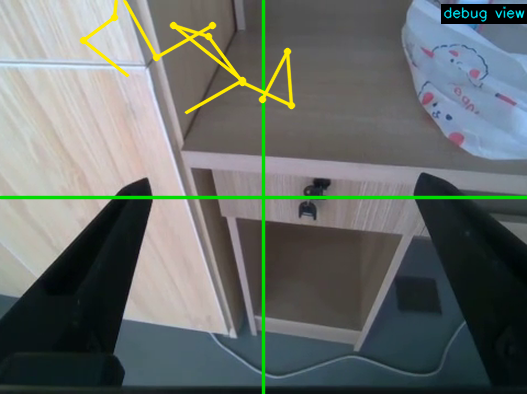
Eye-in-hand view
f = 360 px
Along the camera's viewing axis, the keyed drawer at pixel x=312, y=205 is forty-nine centimetres out.
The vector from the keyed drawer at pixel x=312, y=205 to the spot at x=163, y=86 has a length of twenty-four centimetres.
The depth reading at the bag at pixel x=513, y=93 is thirty-seven centimetres.
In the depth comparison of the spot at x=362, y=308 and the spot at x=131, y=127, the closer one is the spot at x=131, y=127.
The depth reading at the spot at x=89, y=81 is thirty-nine centimetres.
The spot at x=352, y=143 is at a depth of forty-five centimetres.
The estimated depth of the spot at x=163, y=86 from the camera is forty centimetres.
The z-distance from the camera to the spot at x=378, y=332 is one hundred centimetres.
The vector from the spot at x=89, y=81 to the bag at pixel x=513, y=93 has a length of forty-four centimetres.
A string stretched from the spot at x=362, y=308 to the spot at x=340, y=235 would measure twenty-two centimetres.
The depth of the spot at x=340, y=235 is one hundred four centimetres.
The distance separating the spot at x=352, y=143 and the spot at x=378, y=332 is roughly seventy-four centimetres.
